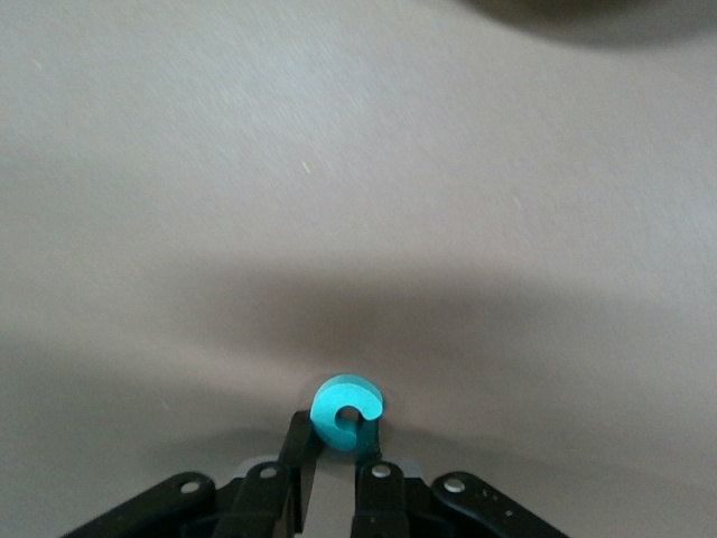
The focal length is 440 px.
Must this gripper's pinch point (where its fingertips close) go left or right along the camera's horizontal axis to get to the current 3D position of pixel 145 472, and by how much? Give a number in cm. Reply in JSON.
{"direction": "left", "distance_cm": 7.0}

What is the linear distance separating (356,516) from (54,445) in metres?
0.13

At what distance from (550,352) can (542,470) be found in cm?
4.5

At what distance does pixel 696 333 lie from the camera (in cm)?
15.1

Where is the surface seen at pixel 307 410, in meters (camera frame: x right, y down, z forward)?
(-0.019, 0.049, 0.155)

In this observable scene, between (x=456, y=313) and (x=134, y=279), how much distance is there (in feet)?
0.36

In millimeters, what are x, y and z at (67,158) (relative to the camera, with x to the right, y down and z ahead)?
(-97, -38, 142)

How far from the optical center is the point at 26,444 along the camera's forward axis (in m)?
0.16

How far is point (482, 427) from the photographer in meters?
0.16

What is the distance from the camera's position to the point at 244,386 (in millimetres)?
154

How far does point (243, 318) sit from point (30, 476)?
101mm

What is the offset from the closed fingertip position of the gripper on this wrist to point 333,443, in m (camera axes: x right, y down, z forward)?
(0.000, -0.004, -0.015)

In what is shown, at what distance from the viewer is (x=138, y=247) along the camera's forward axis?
146mm

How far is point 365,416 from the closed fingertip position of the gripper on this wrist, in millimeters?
24

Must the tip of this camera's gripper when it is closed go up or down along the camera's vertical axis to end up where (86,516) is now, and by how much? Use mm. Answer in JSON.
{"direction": "down", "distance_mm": 29}

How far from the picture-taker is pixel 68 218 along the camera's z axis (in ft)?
0.47

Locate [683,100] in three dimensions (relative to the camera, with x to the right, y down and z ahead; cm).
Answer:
(10.4, -5.6, 13.9)

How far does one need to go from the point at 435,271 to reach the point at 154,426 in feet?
0.38

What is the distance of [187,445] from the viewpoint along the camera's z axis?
0.16m

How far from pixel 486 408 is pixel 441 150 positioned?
3.60 inches

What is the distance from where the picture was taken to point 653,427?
15.7 cm

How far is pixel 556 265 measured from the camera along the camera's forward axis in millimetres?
147
